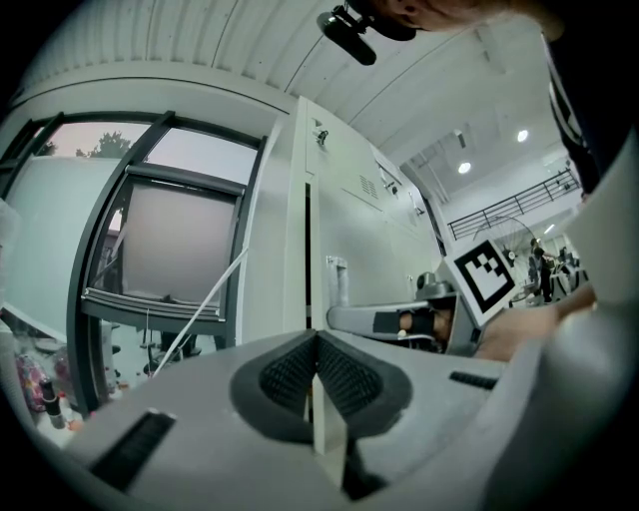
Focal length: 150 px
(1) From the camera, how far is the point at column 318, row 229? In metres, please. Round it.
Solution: 0.23m
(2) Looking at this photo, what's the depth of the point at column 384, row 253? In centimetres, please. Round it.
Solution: 33cm
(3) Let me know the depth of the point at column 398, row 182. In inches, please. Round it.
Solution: 24in
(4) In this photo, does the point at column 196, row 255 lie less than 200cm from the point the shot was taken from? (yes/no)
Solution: Yes
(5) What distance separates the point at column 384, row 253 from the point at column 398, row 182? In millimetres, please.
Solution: 485mm
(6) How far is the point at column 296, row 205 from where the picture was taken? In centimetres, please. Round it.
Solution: 23cm
